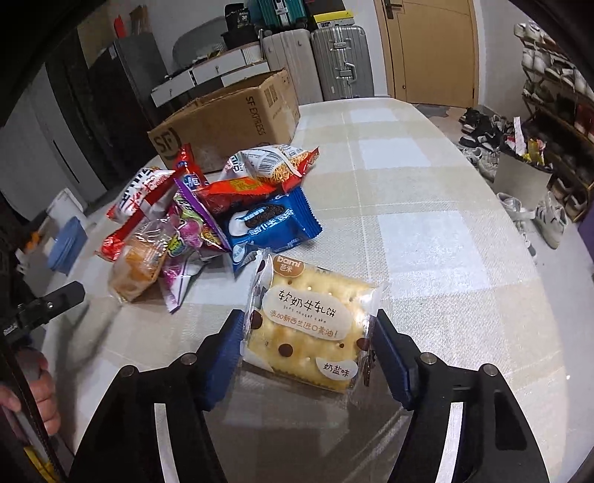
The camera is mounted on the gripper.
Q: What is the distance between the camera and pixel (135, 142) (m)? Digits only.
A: 1.591
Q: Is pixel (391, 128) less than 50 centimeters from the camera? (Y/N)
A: Y
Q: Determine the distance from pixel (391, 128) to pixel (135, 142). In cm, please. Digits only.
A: 246.8
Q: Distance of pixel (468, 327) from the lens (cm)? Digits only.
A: 12.4
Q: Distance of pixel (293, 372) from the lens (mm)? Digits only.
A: 100
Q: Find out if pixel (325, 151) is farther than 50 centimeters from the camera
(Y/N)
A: N
